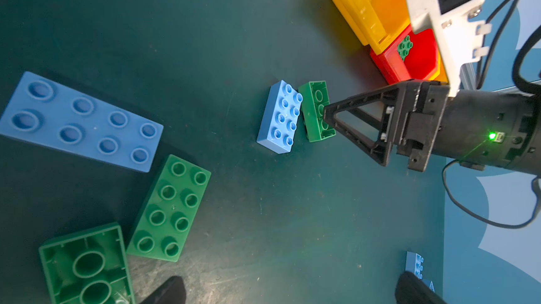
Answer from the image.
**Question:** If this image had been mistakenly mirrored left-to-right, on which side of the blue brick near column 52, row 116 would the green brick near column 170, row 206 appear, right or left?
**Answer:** left

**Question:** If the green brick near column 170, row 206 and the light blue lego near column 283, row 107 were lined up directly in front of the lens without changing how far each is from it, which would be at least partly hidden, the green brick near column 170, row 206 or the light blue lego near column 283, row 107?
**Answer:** the light blue lego

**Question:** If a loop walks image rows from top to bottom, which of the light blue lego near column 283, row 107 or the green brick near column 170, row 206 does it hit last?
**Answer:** the green brick

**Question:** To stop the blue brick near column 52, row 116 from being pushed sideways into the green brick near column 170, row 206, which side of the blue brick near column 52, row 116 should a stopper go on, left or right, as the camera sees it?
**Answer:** right

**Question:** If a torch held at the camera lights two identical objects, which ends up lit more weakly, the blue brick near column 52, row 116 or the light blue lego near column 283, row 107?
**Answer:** the light blue lego

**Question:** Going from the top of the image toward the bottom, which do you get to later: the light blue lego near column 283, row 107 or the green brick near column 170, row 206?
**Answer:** the green brick

